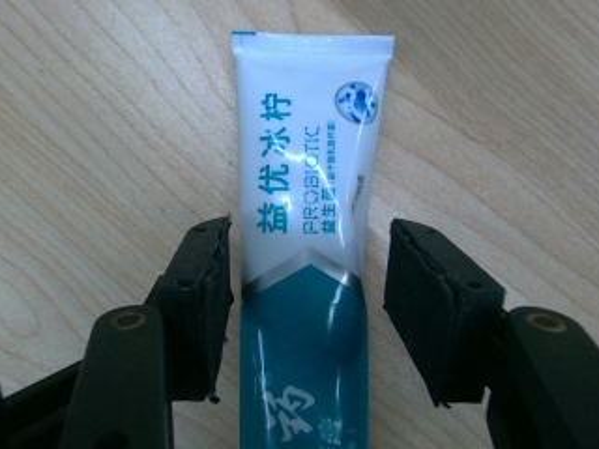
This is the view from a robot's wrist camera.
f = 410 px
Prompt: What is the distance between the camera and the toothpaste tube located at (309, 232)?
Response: It's roughly 10.4 centimeters from the lens.

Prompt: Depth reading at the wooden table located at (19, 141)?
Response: The wooden table located at (19, 141) sits about 11.8 centimeters away.

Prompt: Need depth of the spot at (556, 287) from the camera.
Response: It's roughly 12.6 centimeters from the lens.

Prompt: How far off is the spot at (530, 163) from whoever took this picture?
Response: 12.7 centimeters from the camera.

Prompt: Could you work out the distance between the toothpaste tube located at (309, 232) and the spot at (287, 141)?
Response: Somewhere around 2.5 centimeters.

